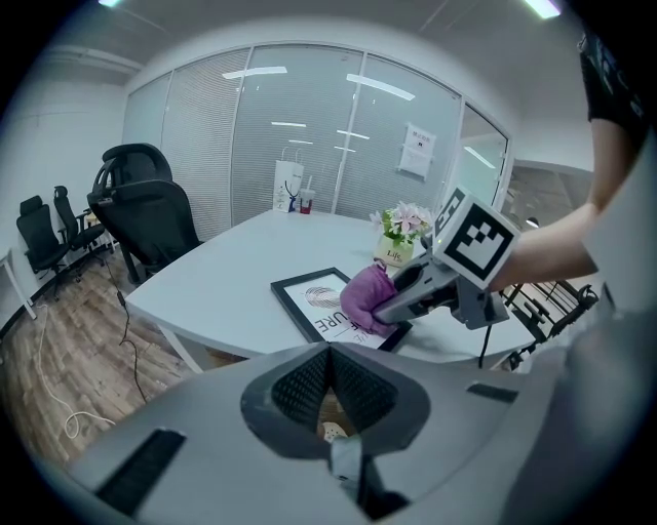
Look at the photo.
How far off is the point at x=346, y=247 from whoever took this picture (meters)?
0.519 meters from the camera.
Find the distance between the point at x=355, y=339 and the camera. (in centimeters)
The depth is 19.6 centimeters.
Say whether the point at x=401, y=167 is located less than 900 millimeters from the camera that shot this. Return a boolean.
False
